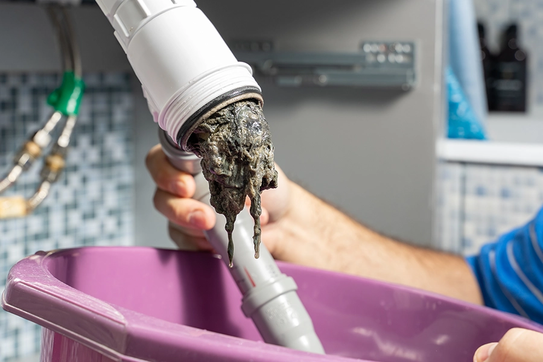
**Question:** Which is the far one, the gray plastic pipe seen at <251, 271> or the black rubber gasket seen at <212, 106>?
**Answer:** The gray plastic pipe.

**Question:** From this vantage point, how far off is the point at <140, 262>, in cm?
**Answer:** ~74.3cm.

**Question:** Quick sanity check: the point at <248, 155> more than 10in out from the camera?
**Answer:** Yes.

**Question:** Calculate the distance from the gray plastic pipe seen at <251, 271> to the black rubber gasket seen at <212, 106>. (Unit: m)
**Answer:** ~0.184m.

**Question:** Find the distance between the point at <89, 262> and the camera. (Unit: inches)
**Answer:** ~28.2in.

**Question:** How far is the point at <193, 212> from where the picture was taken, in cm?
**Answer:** ~75.4cm.

